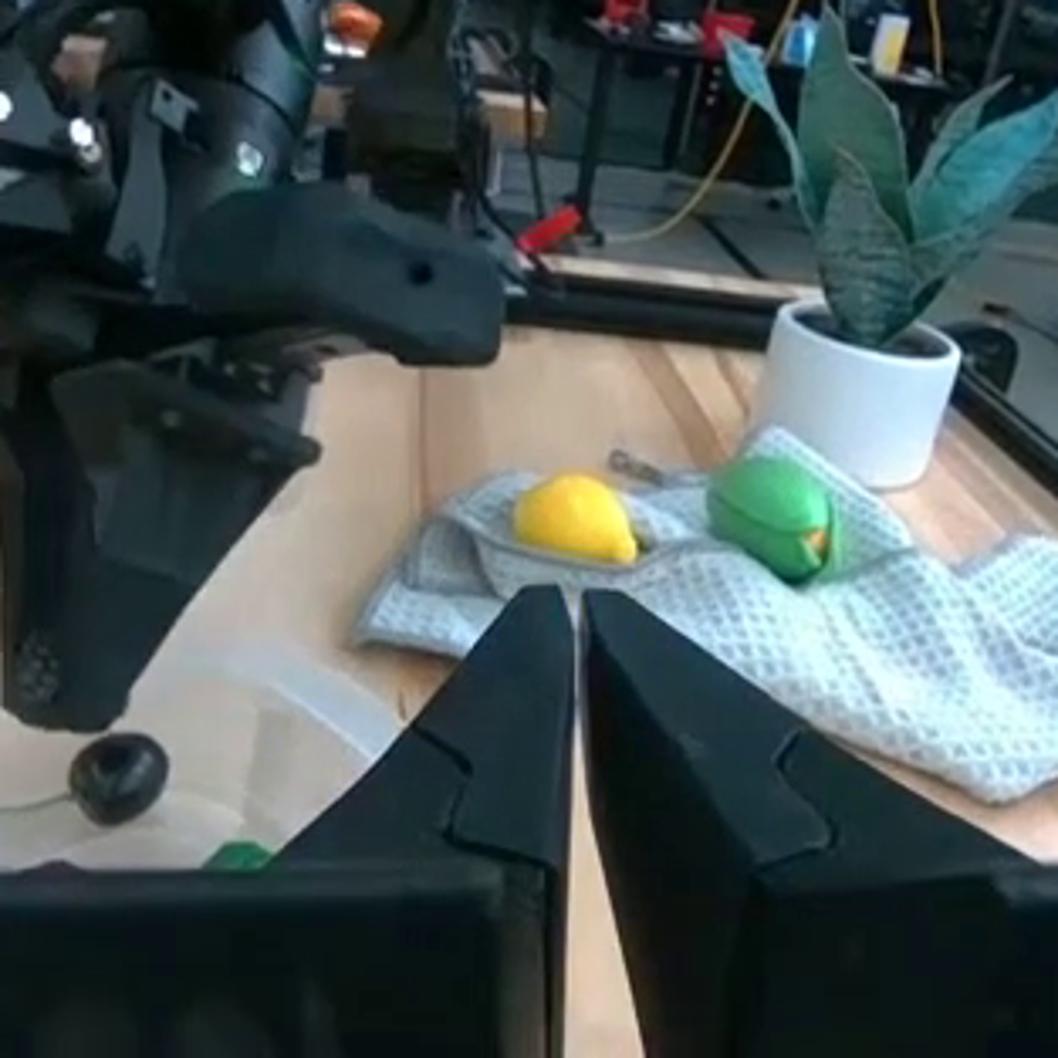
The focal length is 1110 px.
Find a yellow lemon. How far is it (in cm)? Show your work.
Pixel: (572, 515)
Opposite edges: (519, 505), (626, 523)
Apparent size = √((626 − 519)² + (523 − 505)²) = 109 px
Actual size ≈ 4.2 cm
Distance = focal length × actual size / apparent size = 1110 × 4.2 / 109 = 42.8 cm
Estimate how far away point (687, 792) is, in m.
0.067
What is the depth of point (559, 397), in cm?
64.3
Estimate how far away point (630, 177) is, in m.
4.939
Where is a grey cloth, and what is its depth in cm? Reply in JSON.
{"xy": [978, 667], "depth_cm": 40.8}
